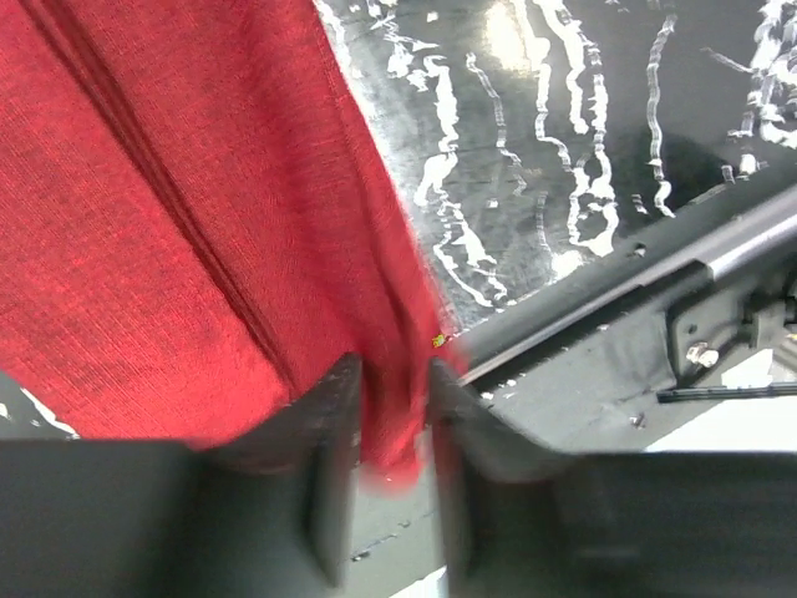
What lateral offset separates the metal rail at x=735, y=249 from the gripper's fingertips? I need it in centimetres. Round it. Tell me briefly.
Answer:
Roughly 18cm right for the metal rail at x=735, y=249.
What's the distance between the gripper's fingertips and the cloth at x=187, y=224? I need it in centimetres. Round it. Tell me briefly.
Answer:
Around 8cm to the cloth at x=187, y=224.
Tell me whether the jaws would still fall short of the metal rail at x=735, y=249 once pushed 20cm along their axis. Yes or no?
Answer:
no
